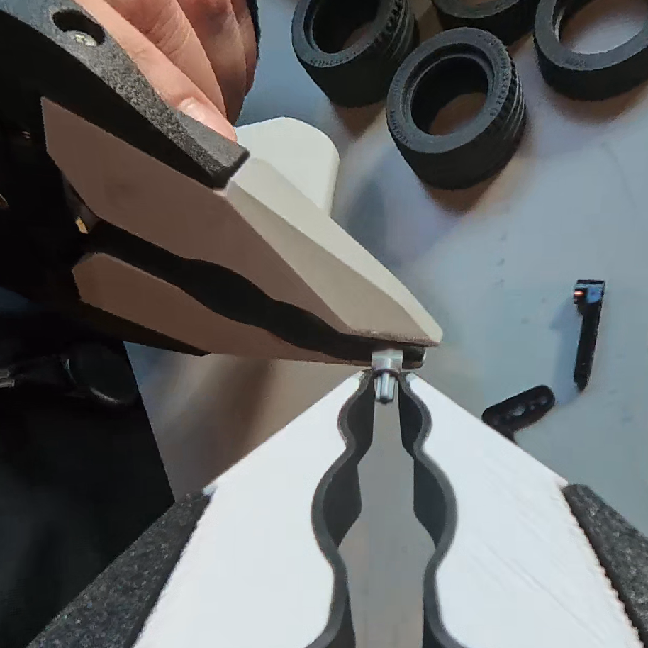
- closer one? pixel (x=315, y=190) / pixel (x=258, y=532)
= pixel (x=258, y=532)
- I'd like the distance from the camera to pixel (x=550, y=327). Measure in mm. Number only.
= 176
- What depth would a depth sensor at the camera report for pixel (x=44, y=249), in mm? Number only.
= 172
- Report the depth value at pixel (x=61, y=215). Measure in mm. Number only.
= 169
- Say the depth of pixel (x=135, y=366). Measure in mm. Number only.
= 266
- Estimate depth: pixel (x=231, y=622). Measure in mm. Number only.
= 68
